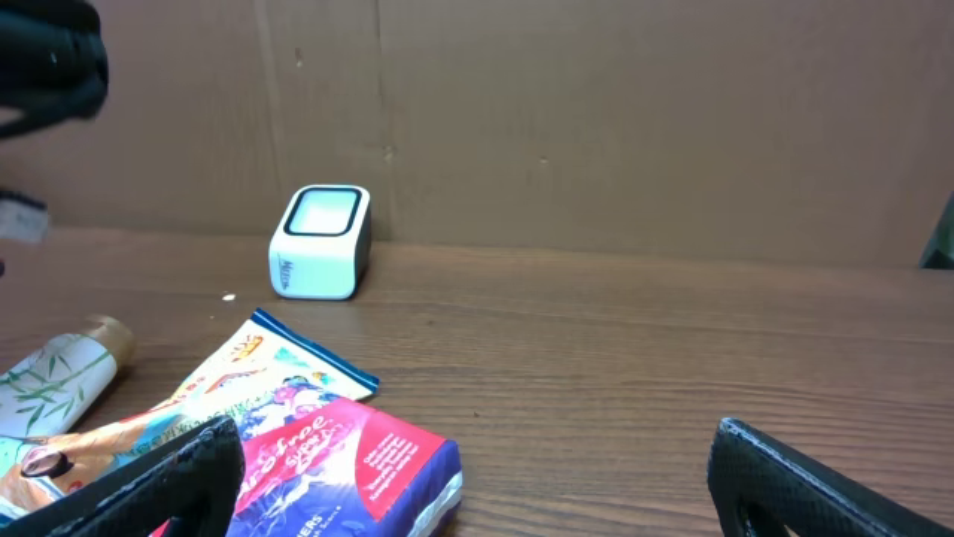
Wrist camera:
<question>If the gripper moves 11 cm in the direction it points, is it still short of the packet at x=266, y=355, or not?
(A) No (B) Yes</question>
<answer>(B) Yes</answer>
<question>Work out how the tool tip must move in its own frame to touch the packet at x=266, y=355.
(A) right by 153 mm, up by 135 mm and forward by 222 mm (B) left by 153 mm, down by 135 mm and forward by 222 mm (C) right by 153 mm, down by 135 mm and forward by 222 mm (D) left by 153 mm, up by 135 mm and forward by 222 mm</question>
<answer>(B) left by 153 mm, down by 135 mm and forward by 222 mm</answer>
